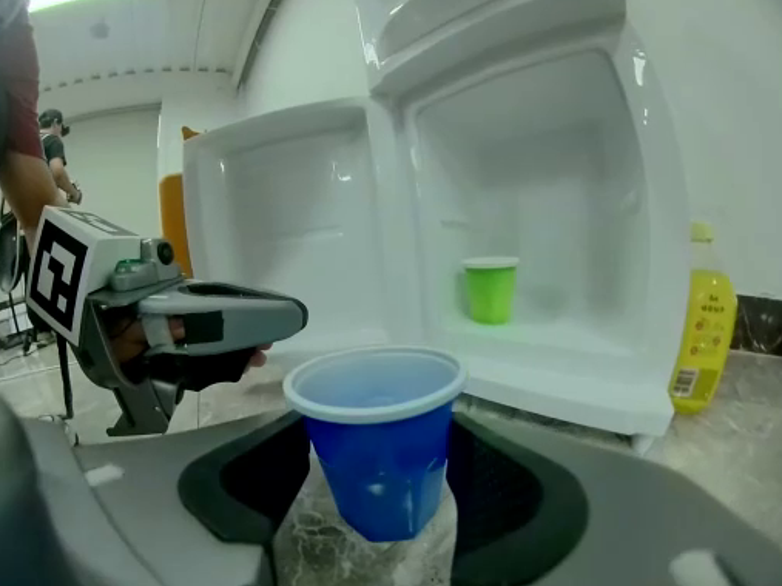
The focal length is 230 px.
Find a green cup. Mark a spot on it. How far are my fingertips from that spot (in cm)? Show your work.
Where the fingertips would meet: at (367, 408), depth: about 10.7 cm
Green cup: at (491, 290), depth: about 26.9 cm
Ahead = object depth - fingertip depth = 26.9 - 10.7 = 16.2 cm
Right of the fingertips: about 14.1 cm
Down from the fingertips: about -6.3 cm
Straight-line distance = sqrt(ahead^2 + right^2 + down^2) = sqrt(16.2^2 + 14.1^2 + (-6.3)^2) = 22.4 cm
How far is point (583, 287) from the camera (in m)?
0.29
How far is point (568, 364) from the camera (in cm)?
19.5
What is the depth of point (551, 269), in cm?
31.9
